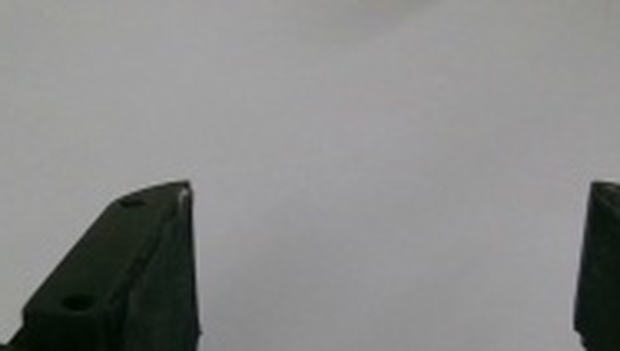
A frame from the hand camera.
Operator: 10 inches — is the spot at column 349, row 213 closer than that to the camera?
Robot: Yes
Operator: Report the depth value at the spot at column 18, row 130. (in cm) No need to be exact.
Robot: It's roughly 21 centimetres from the lens.
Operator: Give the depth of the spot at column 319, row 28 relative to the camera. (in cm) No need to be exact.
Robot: About 24 centimetres from the camera.
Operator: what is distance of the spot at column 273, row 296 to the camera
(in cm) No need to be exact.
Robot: 18 centimetres, roughly.
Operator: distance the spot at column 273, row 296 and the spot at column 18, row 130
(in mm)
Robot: It comes to 90 millimetres.
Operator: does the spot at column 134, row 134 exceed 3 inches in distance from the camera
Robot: Yes
